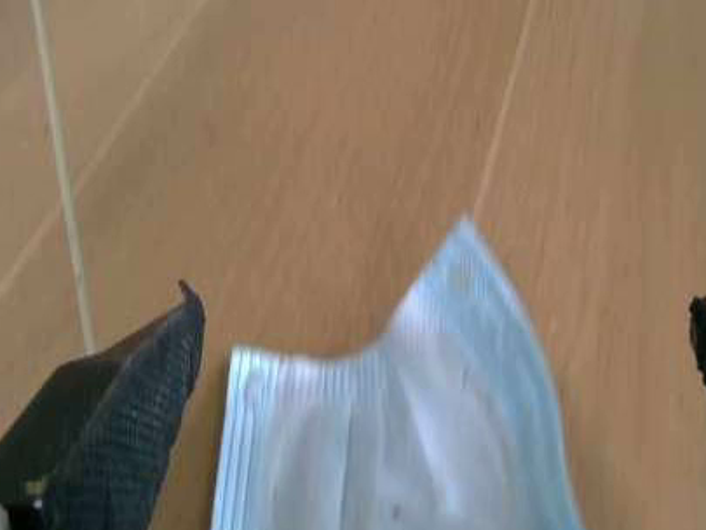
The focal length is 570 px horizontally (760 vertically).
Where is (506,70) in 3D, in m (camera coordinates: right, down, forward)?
(0.067, -0.062, 0.242)

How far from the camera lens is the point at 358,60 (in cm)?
24.6

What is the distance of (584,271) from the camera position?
0.195 meters

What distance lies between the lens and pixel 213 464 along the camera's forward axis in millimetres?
168

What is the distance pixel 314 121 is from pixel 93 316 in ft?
0.324

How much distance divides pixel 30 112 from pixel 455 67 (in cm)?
17.6

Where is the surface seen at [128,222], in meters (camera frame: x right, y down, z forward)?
(-0.081, -0.011, 0.210)

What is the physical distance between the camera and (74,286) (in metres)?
0.198

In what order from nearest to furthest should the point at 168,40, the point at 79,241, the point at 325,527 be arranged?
1. the point at 325,527
2. the point at 79,241
3. the point at 168,40

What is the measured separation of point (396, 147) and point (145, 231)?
0.097 m

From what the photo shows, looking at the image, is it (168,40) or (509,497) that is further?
(168,40)

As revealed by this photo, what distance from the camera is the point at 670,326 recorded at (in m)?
0.184

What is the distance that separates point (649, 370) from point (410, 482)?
8.6 centimetres

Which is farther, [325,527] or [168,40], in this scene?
[168,40]

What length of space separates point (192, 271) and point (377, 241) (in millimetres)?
65

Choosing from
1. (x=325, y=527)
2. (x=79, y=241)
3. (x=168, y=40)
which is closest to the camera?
(x=325, y=527)

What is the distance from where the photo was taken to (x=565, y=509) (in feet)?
0.515

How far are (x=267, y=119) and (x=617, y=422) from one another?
15.5 centimetres

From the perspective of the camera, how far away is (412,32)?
0.254 meters

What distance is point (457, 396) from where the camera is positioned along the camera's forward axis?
6.70 inches

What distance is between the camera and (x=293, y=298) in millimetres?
192

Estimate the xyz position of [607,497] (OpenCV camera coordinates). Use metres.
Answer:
(0.076, 0.052, 0.159)
